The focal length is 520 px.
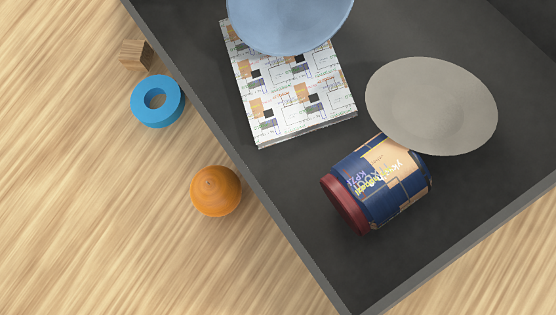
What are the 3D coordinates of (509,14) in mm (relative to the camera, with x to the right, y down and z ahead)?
(295, -182, 658)

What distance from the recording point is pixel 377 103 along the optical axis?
583mm

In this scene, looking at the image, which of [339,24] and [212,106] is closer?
[339,24]

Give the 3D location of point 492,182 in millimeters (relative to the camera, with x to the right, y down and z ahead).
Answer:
(251, 29, 603)

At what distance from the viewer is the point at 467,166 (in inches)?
24.18

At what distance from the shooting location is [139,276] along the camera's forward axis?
2.098ft

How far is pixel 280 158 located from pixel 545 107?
327mm

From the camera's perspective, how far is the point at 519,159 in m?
0.61

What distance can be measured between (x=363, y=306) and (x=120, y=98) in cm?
43.2

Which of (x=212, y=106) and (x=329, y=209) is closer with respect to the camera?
(x=329, y=209)

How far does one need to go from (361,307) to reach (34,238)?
16.96 inches

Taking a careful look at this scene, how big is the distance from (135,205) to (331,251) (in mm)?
261

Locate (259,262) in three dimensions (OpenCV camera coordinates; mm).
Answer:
(-22, 126, 621)

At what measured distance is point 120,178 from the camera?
687 millimetres

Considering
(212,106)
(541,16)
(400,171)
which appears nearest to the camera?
(400,171)

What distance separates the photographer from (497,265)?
0.58 meters

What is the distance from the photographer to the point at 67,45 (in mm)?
774

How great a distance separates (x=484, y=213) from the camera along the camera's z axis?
593 mm

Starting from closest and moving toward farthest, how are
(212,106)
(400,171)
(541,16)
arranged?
1. (400,171)
2. (541,16)
3. (212,106)

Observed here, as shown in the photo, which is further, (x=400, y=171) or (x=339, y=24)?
(x=339, y=24)

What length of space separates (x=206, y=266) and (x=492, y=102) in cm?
38.4

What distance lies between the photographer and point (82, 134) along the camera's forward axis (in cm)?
71.9

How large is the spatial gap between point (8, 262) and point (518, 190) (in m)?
0.64
